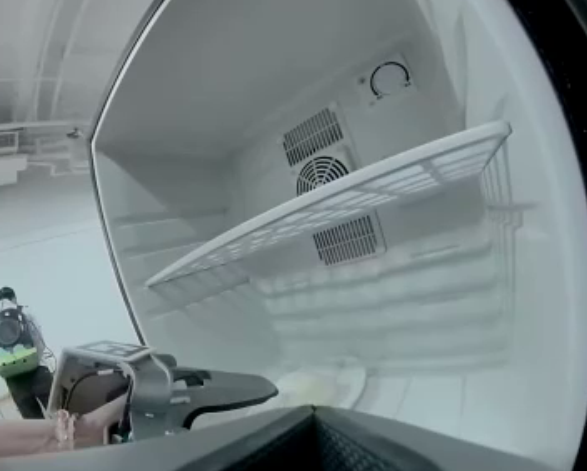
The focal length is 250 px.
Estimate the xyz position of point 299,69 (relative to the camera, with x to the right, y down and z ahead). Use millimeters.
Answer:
(3, -196, 283)

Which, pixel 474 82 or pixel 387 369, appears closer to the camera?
pixel 474 82

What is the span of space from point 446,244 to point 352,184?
198mm

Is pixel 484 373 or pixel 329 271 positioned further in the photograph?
pixel 329 271

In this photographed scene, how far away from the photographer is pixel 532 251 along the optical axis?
8.5 centimetres

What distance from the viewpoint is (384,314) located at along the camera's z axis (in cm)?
30.5

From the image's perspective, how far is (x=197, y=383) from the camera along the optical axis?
7.46 inches

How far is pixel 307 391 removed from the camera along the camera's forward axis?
0.296m

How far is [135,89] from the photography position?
0.783ft

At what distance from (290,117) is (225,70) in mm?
121

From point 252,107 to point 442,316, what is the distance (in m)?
0.362

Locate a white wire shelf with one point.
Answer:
[339, 207]

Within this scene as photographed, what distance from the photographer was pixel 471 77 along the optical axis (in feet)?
0.346

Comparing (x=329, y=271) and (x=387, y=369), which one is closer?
(x=387, y=369)

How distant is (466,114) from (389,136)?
12.2cm

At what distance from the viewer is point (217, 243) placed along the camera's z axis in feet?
0.612

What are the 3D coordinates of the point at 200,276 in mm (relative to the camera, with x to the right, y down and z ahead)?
(-135, 56, 357)

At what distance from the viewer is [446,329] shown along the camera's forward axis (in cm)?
25.6
